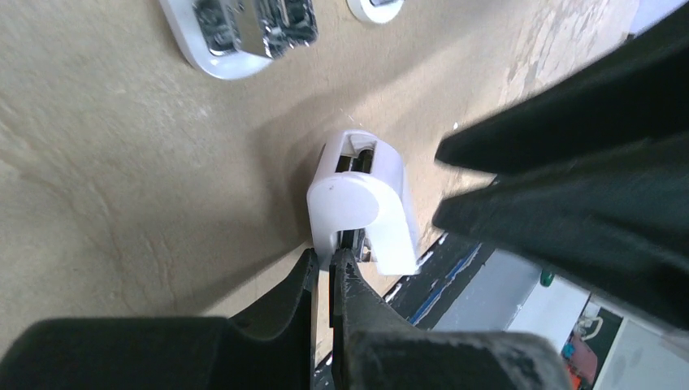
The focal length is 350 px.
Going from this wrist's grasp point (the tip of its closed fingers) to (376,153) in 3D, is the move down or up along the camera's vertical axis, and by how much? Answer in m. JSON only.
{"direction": "up", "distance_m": 0.041}

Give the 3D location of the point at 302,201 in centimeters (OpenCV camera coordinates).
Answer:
(-2.0, 0.2, 14.8)

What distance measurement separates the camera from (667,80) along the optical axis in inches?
3.76

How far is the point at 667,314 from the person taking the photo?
0.102 m

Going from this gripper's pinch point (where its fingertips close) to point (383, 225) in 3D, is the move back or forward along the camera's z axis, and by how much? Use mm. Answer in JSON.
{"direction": "back", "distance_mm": 21}

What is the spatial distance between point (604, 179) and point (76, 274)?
0.139 meters

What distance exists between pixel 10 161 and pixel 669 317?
0.573ft

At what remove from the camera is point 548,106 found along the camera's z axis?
0.356 ft

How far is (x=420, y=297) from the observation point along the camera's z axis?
0.966ft

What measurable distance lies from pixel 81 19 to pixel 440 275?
293 mm

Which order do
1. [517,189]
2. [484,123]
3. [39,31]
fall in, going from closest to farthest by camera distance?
[39,31], [517,189], [484,123]

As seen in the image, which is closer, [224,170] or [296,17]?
[296,17]

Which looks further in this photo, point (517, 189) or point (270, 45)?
point (517, 189)

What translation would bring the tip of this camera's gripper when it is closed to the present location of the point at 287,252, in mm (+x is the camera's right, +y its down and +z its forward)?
(-20, -1, 6)

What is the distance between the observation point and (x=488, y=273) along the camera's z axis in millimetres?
427

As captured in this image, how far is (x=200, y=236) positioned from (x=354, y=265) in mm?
54

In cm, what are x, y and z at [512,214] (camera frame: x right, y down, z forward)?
(4.8, 0.5, 10.2)

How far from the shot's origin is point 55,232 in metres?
0.086

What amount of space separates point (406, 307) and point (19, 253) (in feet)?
0.806

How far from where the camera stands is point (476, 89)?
0.228 meters

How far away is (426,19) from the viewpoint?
162mm

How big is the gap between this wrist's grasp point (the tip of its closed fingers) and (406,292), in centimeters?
14.2

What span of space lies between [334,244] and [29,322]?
0.297 feet

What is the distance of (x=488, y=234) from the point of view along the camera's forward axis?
11.0 cm

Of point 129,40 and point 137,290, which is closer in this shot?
point 129,40

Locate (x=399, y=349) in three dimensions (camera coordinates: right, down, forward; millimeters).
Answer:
(4, 14, 32)

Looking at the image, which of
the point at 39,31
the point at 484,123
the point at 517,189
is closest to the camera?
the point at 39,31
